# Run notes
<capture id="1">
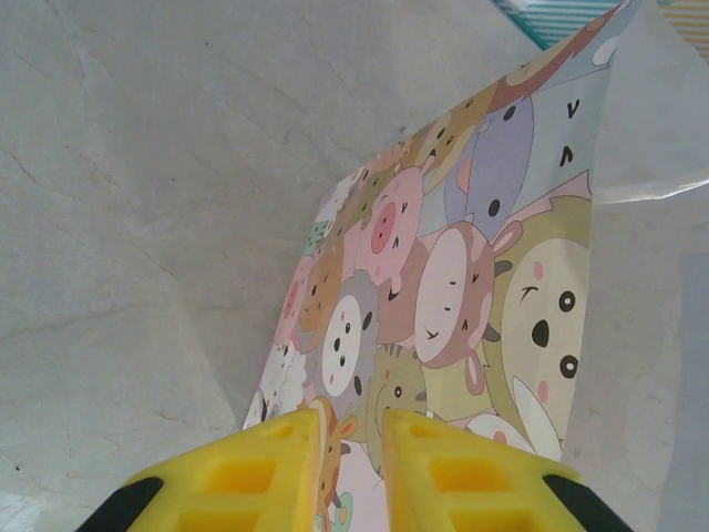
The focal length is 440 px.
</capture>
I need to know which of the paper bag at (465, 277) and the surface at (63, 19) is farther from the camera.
surface at (63, 19)
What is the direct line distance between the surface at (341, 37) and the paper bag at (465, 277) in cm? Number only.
31.3
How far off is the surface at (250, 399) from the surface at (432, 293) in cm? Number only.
22.1
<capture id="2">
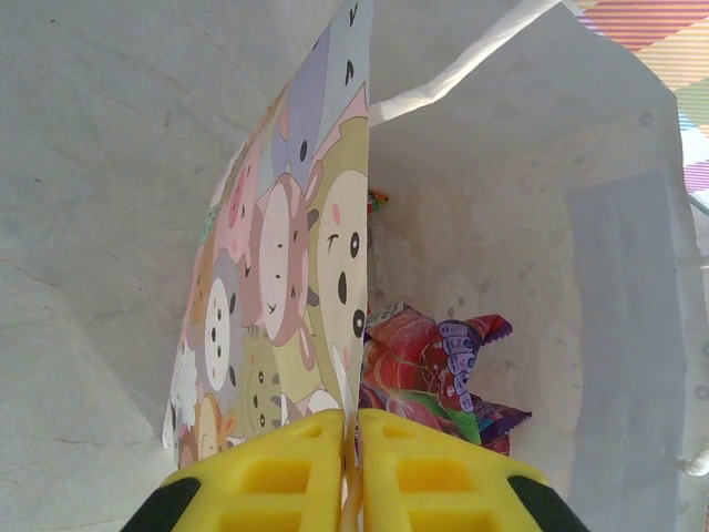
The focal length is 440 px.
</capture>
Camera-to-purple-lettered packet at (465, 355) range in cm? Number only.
17.7
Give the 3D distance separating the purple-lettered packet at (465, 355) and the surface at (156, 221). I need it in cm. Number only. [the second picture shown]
24.4
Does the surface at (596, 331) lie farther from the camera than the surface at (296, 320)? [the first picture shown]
no
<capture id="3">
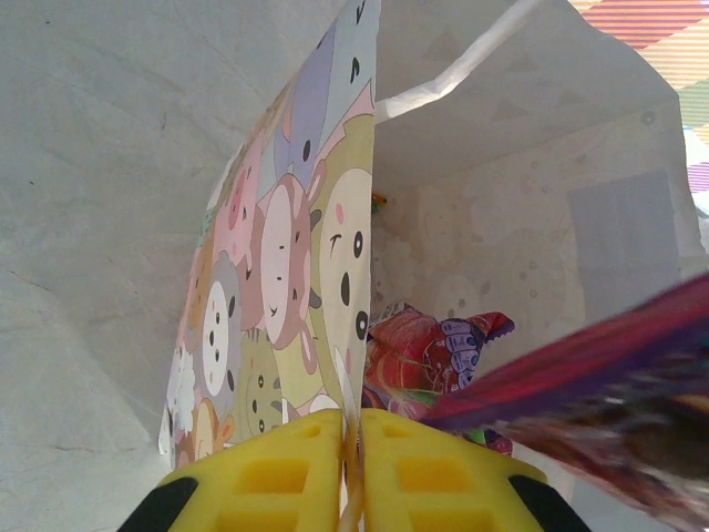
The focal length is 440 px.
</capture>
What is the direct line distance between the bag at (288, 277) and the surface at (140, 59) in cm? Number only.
28.6
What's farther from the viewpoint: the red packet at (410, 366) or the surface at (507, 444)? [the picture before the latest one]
surface at (507, 444)
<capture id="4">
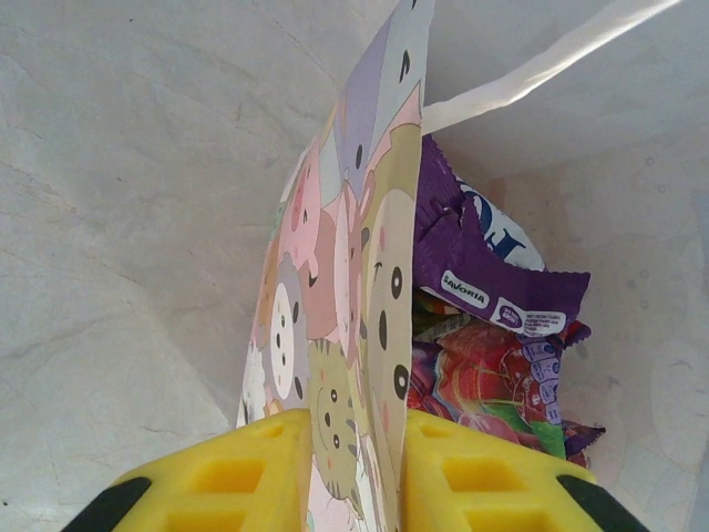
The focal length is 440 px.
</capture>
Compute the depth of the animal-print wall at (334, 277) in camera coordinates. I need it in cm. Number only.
10.5
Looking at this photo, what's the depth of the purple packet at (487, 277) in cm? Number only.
18.0
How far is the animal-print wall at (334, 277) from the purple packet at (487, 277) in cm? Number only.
9.7
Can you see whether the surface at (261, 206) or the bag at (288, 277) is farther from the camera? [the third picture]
surface at (261, 206)
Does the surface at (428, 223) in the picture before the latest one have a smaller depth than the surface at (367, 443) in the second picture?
no
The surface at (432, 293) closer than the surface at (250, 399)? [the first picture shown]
yes
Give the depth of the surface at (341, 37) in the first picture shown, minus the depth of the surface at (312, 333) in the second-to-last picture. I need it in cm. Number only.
27.8
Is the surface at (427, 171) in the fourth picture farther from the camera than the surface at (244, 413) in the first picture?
no
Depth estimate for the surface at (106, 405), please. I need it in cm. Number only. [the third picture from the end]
29.2
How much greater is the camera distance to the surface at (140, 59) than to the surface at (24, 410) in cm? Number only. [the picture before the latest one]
5.1
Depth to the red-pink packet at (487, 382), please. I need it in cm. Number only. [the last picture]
17.4
